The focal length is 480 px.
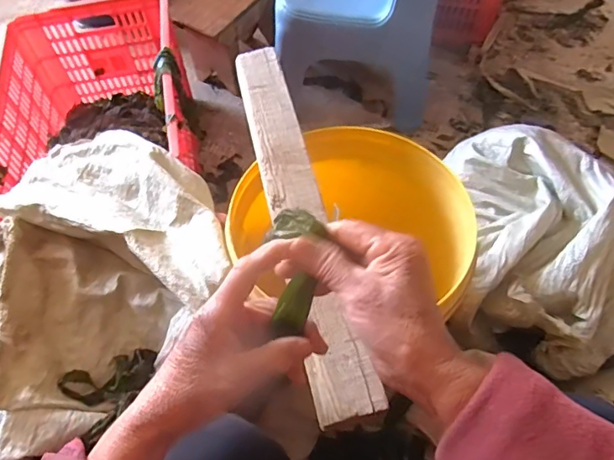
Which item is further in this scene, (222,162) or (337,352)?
(222,162)

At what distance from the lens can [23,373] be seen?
0.602m

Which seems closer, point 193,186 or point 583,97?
point 193,186

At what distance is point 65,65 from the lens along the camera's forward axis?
46.20 inches

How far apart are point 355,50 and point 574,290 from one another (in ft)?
2.122

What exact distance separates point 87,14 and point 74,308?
77.4cm

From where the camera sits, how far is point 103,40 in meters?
1.148

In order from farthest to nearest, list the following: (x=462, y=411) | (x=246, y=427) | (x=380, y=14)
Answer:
(x=380, y=14) → (x=246, y=427) → (x=462, y=411)

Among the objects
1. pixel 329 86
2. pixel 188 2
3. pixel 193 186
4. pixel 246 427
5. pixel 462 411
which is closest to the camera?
pixel 462 411

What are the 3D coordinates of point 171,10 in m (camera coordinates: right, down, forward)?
(-0.320, -0.518, 1.122)

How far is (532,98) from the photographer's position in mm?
1275

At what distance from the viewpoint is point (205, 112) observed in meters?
1.308

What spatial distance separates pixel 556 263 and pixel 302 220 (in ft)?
1.861

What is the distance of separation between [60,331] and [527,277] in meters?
0.706

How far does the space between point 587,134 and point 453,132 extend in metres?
0.319

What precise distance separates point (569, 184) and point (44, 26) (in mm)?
1149

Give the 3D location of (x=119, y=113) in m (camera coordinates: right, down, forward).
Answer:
(-0.474, -0.294, 1.194)

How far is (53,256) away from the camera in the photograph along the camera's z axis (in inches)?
27.14

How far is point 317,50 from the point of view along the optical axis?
1.080 m

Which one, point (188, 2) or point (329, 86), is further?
point (329, 86)

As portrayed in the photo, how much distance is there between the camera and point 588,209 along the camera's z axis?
85.9 centimetres

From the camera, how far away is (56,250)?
693 mm

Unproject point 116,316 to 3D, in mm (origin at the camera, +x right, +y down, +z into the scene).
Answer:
(-274, 125, 679)
